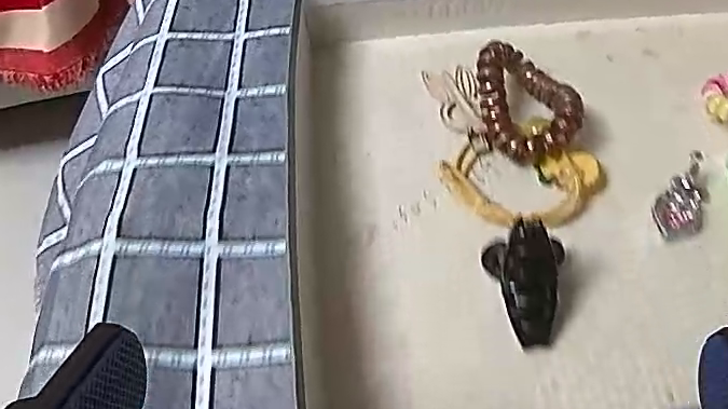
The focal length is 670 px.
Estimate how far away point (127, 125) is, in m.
0.270
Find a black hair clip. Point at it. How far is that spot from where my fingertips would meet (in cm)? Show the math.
Where the fingertips would meet: at (419, 311), depth: about 13.1 cm
Black hair clip: at (527, 281), depth: about 19.6 cm
Forward = object depth - fingertip depth = 19.6 - 13.1 = 6.5 cm
Right of the fingertips: about 3.3 cm
Down from the fingertips: about 0.8 cm
Total distance = sqrt(forward^2 + right^2 + down^2) = sqrt(6.5^2 + 3.3^2 + 0.8^2) = 7.3 cm
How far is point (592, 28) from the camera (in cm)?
31.4
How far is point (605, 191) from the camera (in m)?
0.242
